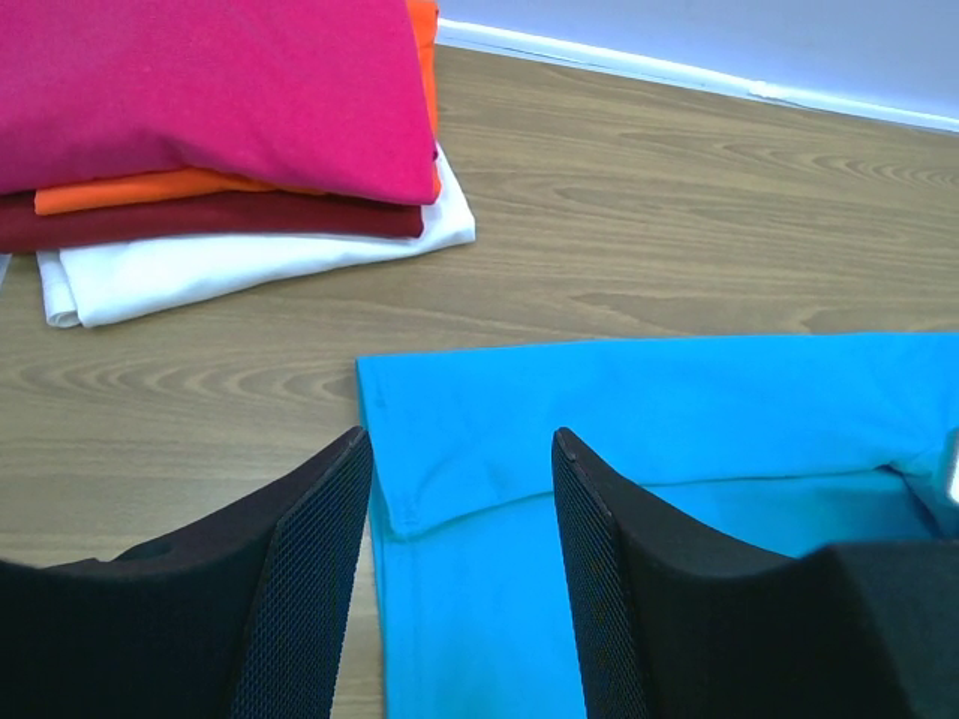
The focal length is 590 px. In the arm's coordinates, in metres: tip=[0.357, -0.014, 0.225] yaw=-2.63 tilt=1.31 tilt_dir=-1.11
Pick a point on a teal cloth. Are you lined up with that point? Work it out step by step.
Teal cloth: pixel (794, 442)
Spot straight below the gripper: (400, 549)
Gap right in the picture ≈ 0.266 m
Gap up in the picture ≈ 0.076 m
Picture right, in the arm's axes = (cos(yaw), sin(yaw)) = (cos(-2.63), sin(-2.63)) = (-0.872, -0.490)
Picture up, in the arm's axes = (-sin(yaw), cos(yaw)) = (0.490, -0.872)
Move = gap right × picture right + gap up × picture up = 0.266 × (-0.872, -0.490) + 0.076 × (0.490, -0.872) = (-0.195, -0.197) m
New position = tip + move = (0.357, -0.014) + (-0.195, -0.197) = (0.162, -0.211) m
Distance to move = √((-0.195)² + (-0.197)²) = 0.277 m
Lined up (within 0.02 m)? 0.277 ≥ 0.02, so no
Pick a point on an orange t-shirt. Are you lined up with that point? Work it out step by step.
Orange t-shirt: pixel (177, 183)
Spot straight below the gripper: (400, 549)
Gap right in the picture ≈ -0.137 m
Gap up in the picture ≈ 0.180 m
Picture right, in the arm's axes = (cos(yaw), sin(yaw)) = (cos(-2.63), sin(-2.63)) = (-0.872, -0.490)
Picture up, in the arm's axes = (-sin(yaw), cos(yaw)) = (0.490, -0.872)
Move = gap right × picture right + gap up × picture up = -0.137 × (-0.872, -0.490) + 0.180 × (0.490, -0.872) = (0.208, -0.090) m
New position = tip + move = (0.357, -0.014) + (0.208, -0.090) = (0.565, -0.104) m
Distance to move = √(0.208² + (-0.090)²) = 0.227 m
Lined up (within 0.02 m)? 0.227 ≥ 0.02, so no
